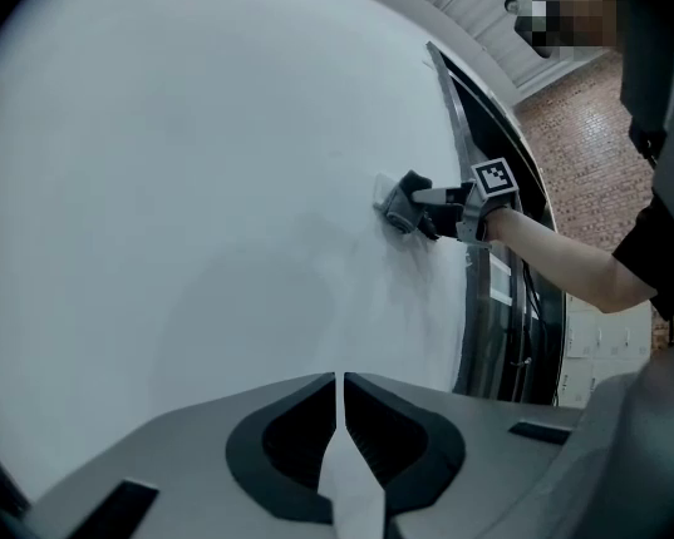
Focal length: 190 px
The point at [364, 113] or the point at [357, 301]: which one is farther away from the camera?
[a] the point at [357, 301]
[b] the point at [364, 113]
Answer: [b]
What is the true 3D distance from the point at [264, 247] to the point at [357, 301]?
[a] 33 cm
[b] 16 cm
[c] 138 cm
[d] 68 cm
Answer: [b]
Please verify whether the lens is less than 80 cm from the point at [365, 181].
[a] Yes
[b] No
Answer: [a]
Calculate the distance from the point at [191, 327] to the point at [365, 277].
[a] 27 cm
[b] 43 cm
Answer: [a]
Which one's further back, the point at [365, 277] or the point at [264, 247]?
[a] the point at [365, 277]
[b] the point at [264, 247]
Answer: [a]
what depth is the point at [319, 204] at
[a] 3 cm
[b] 15 cm
[c] 7 cm
[d] 30 cm
Answer: [d]
